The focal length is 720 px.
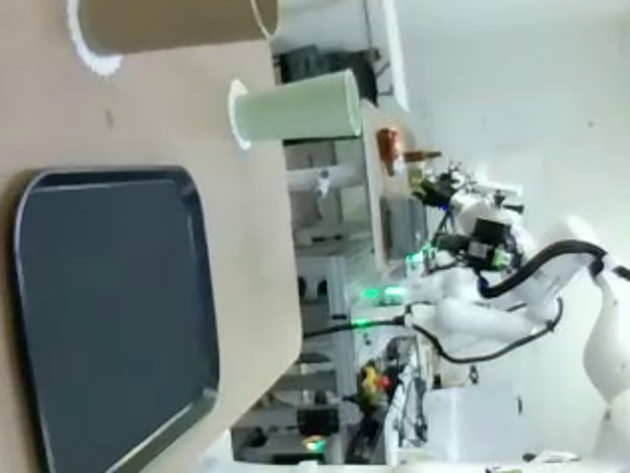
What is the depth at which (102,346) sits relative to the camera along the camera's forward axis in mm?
573

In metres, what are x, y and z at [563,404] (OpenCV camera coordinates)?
(1.862, 1.235, 5.128)

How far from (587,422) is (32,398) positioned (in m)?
5.332

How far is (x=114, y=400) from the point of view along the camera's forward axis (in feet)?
1.919

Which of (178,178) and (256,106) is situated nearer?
(178,178)

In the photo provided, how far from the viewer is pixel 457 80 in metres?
5.547

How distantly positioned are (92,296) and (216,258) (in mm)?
294

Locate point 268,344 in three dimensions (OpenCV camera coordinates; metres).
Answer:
(-0.065, 0.153, 1.026)

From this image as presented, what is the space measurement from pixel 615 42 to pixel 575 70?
0.401 metres

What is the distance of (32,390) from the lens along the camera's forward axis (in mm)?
461

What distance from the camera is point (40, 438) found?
463 millimetres

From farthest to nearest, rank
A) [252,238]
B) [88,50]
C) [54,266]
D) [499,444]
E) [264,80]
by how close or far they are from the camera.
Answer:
[499,444], [264,80], [252,238], [88,50], [54,266]

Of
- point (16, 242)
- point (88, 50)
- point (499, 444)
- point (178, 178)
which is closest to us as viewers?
point (16, 242)

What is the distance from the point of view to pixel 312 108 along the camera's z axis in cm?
92.0

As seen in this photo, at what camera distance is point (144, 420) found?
0.634 metres

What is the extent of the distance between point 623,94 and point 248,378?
16.864 ft

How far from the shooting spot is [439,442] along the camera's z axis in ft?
8.264

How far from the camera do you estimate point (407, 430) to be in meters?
2.723

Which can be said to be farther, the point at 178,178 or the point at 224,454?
the point at 224,454

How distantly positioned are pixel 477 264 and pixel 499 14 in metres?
4.027

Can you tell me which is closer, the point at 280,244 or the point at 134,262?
the point at 134,262

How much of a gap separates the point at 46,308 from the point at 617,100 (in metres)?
5.506

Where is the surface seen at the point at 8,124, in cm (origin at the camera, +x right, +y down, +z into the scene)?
(-21.4, -7.9, 47.7)
